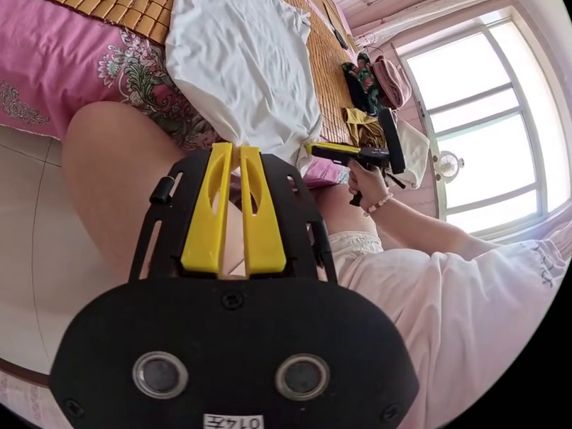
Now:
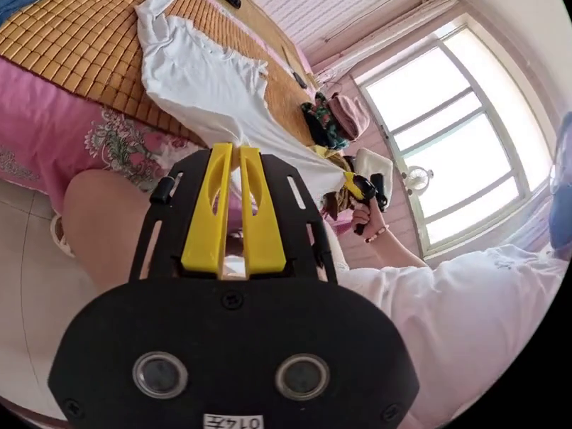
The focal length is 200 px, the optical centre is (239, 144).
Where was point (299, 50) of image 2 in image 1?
[339, 9]
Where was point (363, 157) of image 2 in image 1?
[402, 129]
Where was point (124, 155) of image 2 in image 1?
[147, 87]
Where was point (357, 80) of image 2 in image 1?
[398, 50]
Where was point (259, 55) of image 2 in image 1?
[300, 5]
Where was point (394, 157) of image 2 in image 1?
[429, 137]
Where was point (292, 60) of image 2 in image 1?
[333, 17]
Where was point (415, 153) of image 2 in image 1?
[449, 138]
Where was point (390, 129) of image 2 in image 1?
[427, 108]
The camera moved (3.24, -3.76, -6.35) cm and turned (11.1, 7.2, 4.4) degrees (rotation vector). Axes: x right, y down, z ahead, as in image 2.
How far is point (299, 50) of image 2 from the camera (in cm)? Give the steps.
Match in image 1: (339, 9)
Lens distortion: too large to triangulate
Estimated depth ≈ 218.4 cm
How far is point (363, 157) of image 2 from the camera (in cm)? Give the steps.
Match in image 1: (402, 129)
Lens distortion: too large to triangulate
Estimated depth ≈ 106.8 cm
